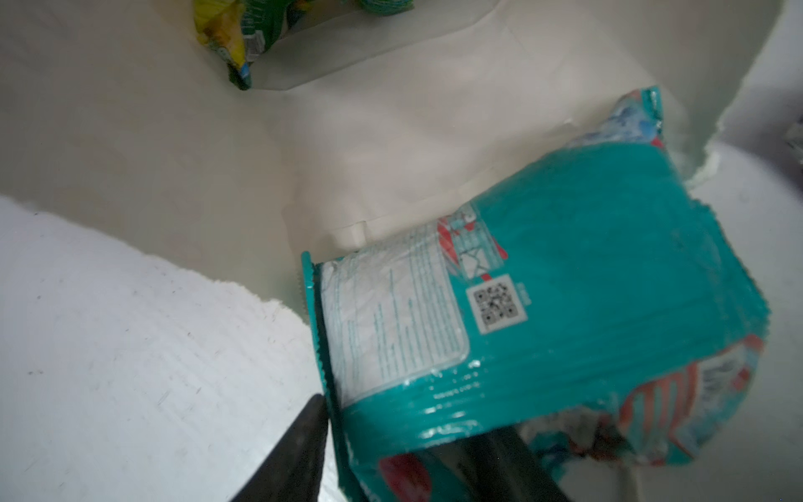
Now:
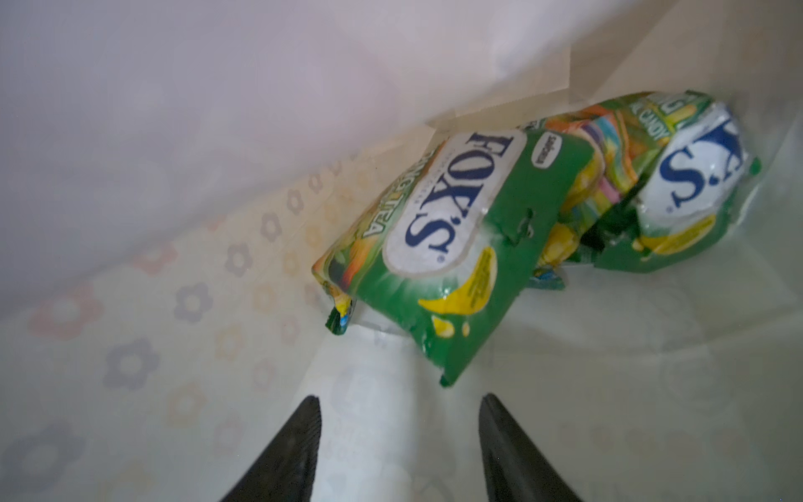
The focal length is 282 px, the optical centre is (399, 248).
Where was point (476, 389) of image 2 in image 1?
[330, 149]
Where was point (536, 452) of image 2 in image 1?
on the gripper
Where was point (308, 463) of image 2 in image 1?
on the gripper
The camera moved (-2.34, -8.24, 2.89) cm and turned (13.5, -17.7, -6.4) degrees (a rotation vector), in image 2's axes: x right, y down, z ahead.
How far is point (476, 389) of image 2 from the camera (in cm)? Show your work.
In image 1: (330, 149)
Lens distortion: small, but non-square pixels can throw off triangulation
Estimated depth ≈ 14.6 cm
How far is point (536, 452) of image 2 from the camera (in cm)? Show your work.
In image 1: it moves with the camera, so can't triangulate
Estimated depth ≈ 6.9 cm
